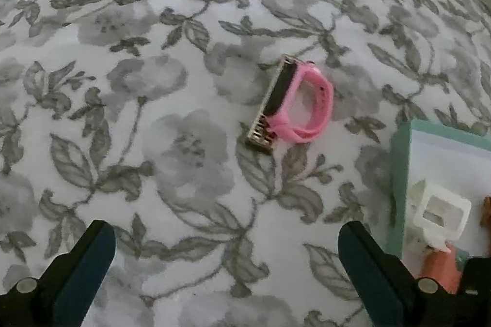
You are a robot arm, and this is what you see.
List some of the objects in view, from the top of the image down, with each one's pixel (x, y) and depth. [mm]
- pink wristwatch: [272, 121]; 190 mm
- white plastic part: [440, 216]; 172 mm
- orange plastic object: [440, 266]; 160 mm

